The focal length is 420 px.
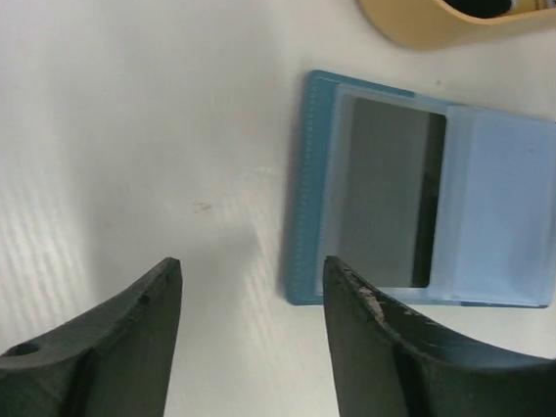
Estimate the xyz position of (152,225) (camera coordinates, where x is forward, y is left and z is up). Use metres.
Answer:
(0.170, 0.052, -0.007)

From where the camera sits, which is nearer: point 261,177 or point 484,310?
point 261,177

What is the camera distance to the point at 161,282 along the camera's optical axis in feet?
0.38

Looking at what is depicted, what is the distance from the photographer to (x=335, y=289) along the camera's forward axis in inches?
4.97

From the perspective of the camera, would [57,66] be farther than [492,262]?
No

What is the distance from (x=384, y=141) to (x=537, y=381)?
6.56 inches

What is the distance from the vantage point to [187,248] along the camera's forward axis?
17.6 cm

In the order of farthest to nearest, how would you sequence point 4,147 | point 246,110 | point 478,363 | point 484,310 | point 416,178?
point 484,310 > point 416,178 > point 246,110 > point 4,147 > point 478,363

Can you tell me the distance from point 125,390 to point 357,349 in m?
0.05

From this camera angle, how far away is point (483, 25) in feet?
0.57

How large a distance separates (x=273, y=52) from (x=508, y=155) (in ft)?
0.41

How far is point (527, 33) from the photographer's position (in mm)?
235

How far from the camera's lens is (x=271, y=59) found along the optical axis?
0.613 feet

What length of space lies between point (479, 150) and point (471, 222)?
0.04 metres

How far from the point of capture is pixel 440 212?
0.21 meters

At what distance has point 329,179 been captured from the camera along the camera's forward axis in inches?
7.48

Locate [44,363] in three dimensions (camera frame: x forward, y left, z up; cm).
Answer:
(6.0, 3.5, -2.3)

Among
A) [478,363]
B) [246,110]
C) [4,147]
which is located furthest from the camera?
[246,110]

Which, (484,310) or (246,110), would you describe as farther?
(484,310)

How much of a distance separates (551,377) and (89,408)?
63 millimetres

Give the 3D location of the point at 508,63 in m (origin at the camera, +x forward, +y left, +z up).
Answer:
(0.234, -0.124, 0.078)

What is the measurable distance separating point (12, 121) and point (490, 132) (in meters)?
0.21

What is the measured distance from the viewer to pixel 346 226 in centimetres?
19.3
